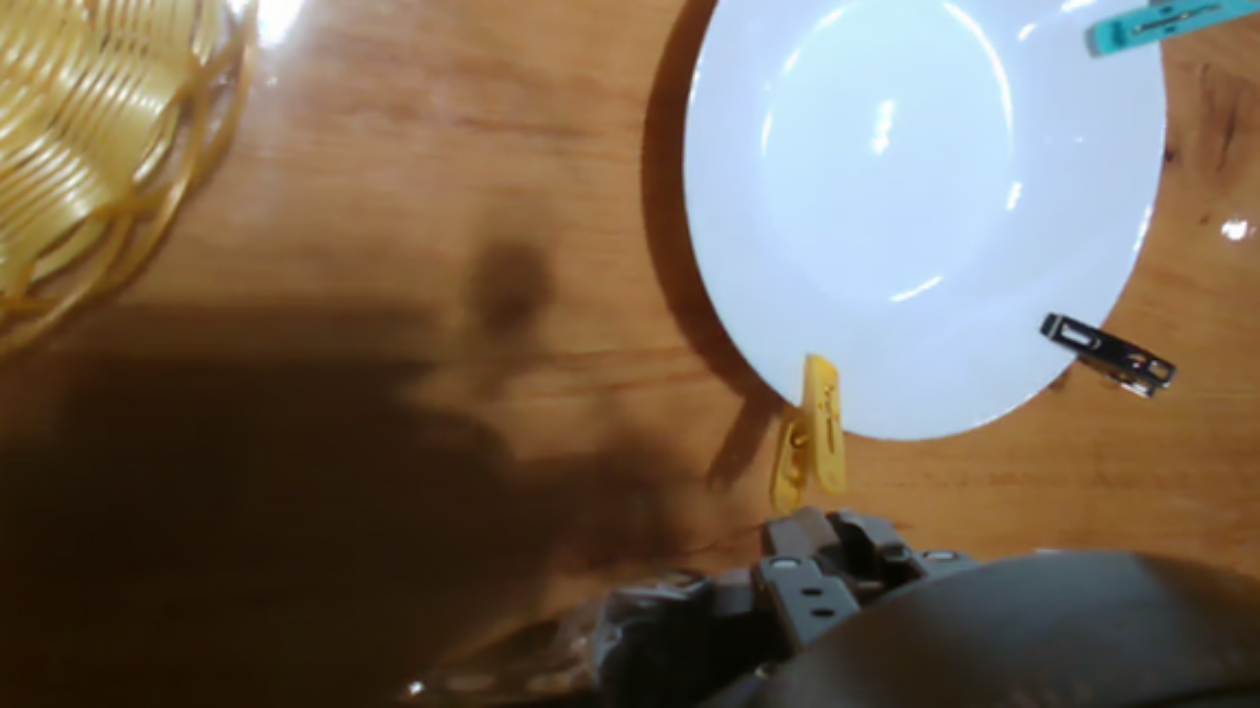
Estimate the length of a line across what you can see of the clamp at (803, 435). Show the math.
Physical span ≈ 2.1 cm
Endpoints: (779, 435), (843, 435)
Span in the image = 843 − 779 = 64 px
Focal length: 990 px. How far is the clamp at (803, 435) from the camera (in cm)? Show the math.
Distance = focal length × physical span / span in the image = 990 × 2.1 / 64 = 32.5 cm
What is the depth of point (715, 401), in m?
0.364
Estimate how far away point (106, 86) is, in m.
0.251
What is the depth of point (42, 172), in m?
0.249
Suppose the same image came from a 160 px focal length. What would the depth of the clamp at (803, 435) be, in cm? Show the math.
Distance = focal length × physical span / span in the image = 160 × 2.1 / 64 = 5.2 cm
